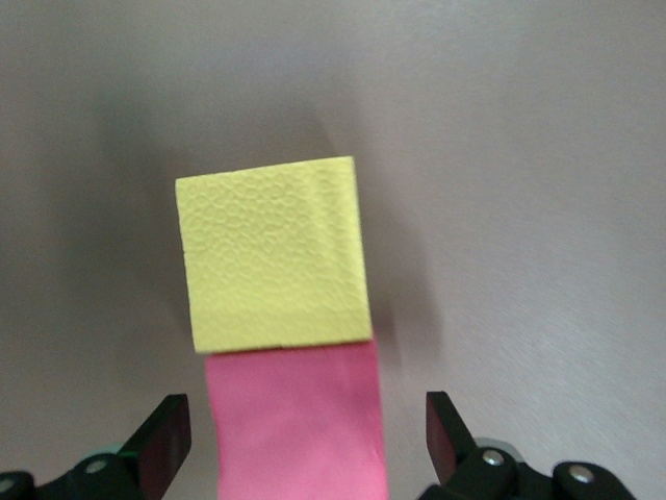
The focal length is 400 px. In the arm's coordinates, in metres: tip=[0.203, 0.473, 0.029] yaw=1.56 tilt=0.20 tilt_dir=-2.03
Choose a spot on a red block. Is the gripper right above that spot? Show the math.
Red block: pixel (293, 422)
Where the gripper would land: (309, 398)
Error right in the image ≈ 0.001 m
Error up in the image ≈ 0.002 m
Image right, in the arm's axes = (cos(yaw), sin(yaw)) = (cos(1.56), sin(1.56)) = (0.011, 1.000)
Image up, in the arm's axes = (-sin(yaw), cos(yaw)) = (-1.000, 0.011)
Move = error right × image right + error up × image up = 0.001 × (0.011, 1.000) + 0.002 × (-1.000, 0.011) = (-0.002, 0.001) m
New position = tip + move = (0.203, 0.473) + (-0.002, 0.001) = (0.201, 0.474) m
Length of the move = √((-0.002)² + 0.001²) = 0.002 m
Lined up (within 0.02 m)? 0.002 < 0.02, so yes
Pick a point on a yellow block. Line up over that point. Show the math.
Yellow block: pixel (273, 253)
Where the gripper would land: (309, 398)
Error right in the image ≈ -0.004 m
Error up in the image ≈ 0.060 m
Image right, in the arm's axes = (cos(yaw), sin(yaw)) = (cos(1.56), sin(1.56)) = (0.011, 1.000)
Image up, in the arm's axes = (-sin(yaw), cos(yaw)) = (-1.000, 0.011)
Move = error right × image right + error up × image up = -0.004 × (0.011, 1.000) + 0.060 × (-1.000, 0.011) = (-0.060, -0.003) m
New position = tip + move = (0.203, 0.473) + (-0.060, -0.003) = (0.143, 0.470) m
Length of the move = √((-0.060)² + (-0.003)²) = 0.060 m
Already lined up (within 0.02 m)? 0.060 ≥ 0.02, so no
